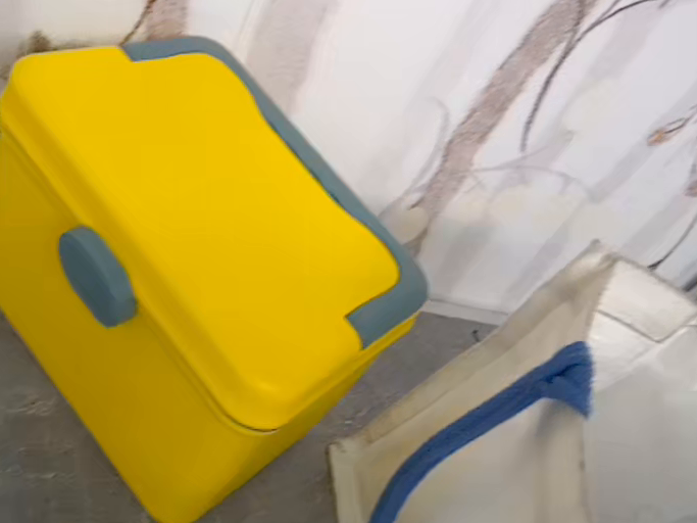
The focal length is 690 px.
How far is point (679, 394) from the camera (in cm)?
38.1
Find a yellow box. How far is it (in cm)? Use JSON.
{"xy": [200, 282], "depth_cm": 30.5}
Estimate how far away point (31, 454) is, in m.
0.387
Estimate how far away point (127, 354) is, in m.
0.339
